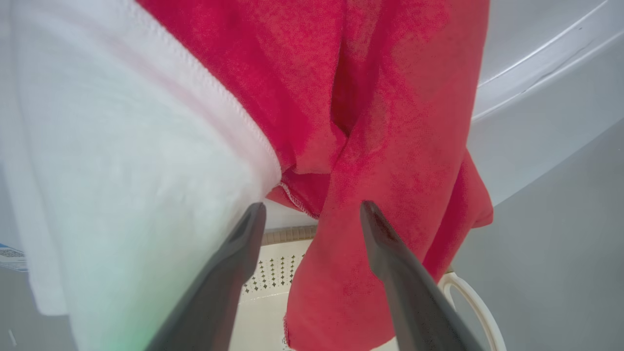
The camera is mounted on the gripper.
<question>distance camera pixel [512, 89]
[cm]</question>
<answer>12.9 centimetres</answer>
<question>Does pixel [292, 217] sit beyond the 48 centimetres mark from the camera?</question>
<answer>nope</answer>
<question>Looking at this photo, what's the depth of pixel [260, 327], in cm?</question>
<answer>30.3 centimetres</answer>
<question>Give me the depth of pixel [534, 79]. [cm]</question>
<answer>12.5 centimetres</answer>
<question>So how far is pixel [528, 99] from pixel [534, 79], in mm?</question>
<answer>12 millimetres</answer>
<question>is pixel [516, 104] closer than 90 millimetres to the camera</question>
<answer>nope</answer>
